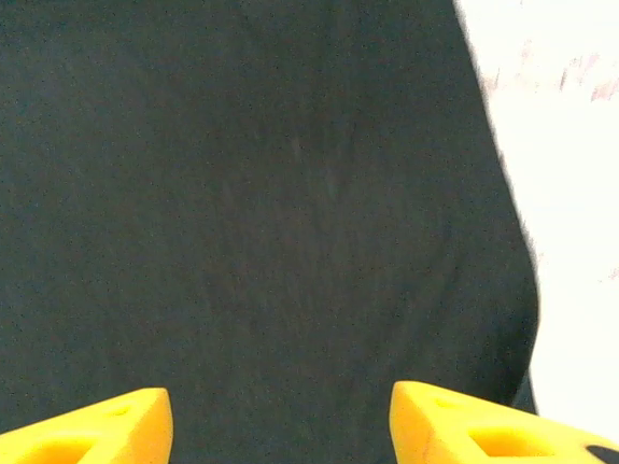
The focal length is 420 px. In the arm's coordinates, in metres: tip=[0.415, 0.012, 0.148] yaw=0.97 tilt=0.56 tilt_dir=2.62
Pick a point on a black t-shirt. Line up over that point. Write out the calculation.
Black t-shirt: pixel (227, 197)
Going straight down, the gripper lands at: (292, 341)
Gap right in the image ≈ -0.033 m
Gap up in the image ≈ 0.078 m
Image right, in the arm's axes = (cos(yaw), sin(yaw)) = (cos(0.97), sin(0.97)) = (0.565, 0.825)
Image up, in the arm's axes = (-sin(yaw), cos(yaw)) = (-0.825, 0.565)
Move = gap right · image right + gap up · image up = -0.033 · (0.565, 0.825) + 0.078 · (-0.825, 0.565) = (-0.083, 0.017) m
Goal = tip + move = (0.415, 0.012) + (-0.083, 0.017) = (0.332, 0.029) m
Distance to move = √((-0.083)² + 0.017²) = 0.085 m
Lined up already (within 0.02 m)? 0.085 ≥ 0.02, so no
